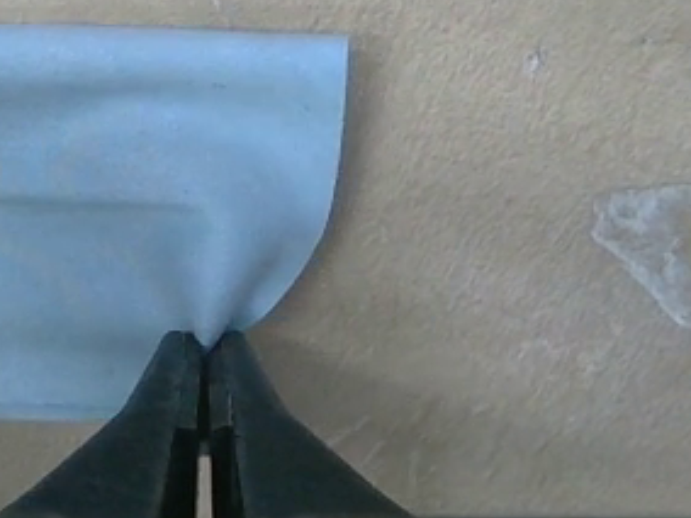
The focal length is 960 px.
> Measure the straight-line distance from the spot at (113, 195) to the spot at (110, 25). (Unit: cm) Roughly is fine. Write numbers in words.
three centimetres
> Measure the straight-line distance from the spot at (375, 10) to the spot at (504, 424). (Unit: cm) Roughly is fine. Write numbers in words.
seven centimetres
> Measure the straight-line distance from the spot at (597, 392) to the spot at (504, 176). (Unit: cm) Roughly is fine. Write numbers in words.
four centimetres
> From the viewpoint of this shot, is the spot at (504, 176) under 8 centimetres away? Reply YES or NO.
NO
